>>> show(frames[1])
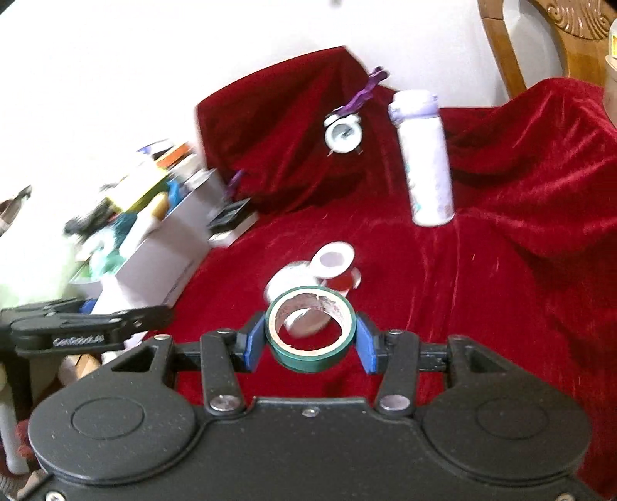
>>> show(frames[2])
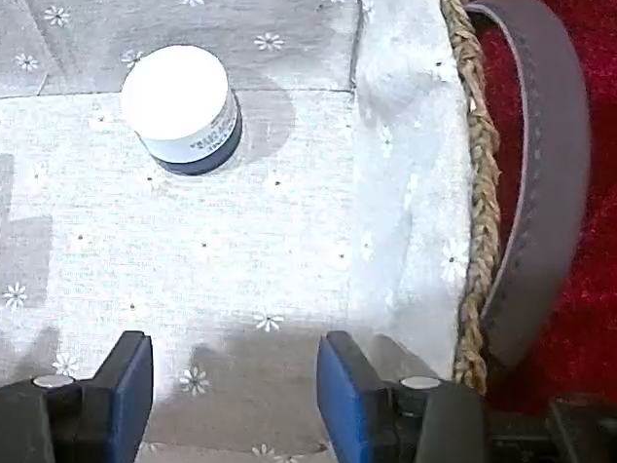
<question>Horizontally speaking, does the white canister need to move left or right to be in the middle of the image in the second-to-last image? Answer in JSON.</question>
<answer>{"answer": "left"}</answer>
